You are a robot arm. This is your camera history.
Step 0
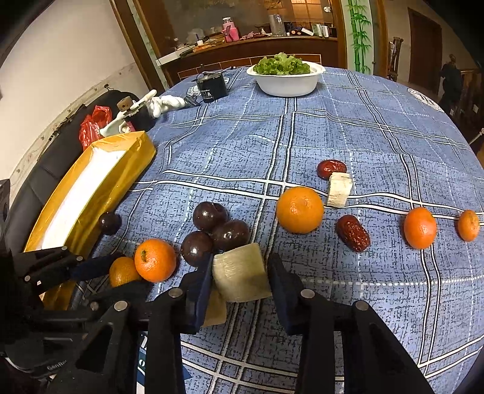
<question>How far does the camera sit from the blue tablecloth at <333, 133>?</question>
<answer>Roughly 20.1 centimeters.</answer>
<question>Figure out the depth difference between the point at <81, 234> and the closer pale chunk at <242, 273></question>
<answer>About 6.4 centimeters.</answer>
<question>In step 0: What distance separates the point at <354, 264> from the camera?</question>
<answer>Roughly 11.5 centimeters from the viewpoint.</answer>
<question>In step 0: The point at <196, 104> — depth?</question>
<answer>I'd estimate 32.7 centimeters.</answer>
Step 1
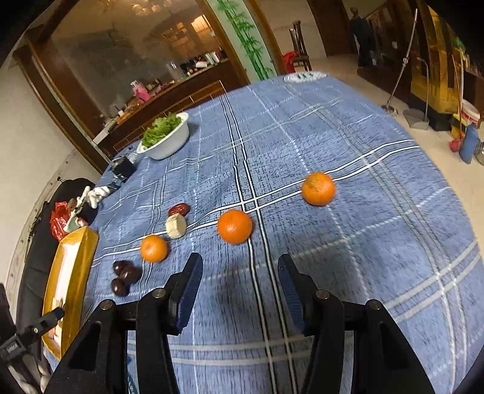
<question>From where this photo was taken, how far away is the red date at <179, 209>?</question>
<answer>Its depth is about 24.5 centimeters.</answer>
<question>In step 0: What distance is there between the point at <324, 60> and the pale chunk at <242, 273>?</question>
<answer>About 111.9 centimeters, straight-line.</answer>
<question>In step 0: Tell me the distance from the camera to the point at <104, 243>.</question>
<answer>Looks like 18.3 centimeters.</answer>
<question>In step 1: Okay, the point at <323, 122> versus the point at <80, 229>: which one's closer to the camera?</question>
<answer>The point at <323, 122> is closer.</answer>
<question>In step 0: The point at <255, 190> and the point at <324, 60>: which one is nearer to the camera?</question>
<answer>The point at <255, 190>, it seems.</answer>
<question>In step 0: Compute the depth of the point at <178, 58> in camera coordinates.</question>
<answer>88.9 centimeters from the camera.</answer>
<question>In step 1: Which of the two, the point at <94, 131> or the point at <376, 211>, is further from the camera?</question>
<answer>That's the point at <94, 131>.</answer>
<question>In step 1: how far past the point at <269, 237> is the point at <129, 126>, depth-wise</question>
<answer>by 85.5 centimeters</answer>
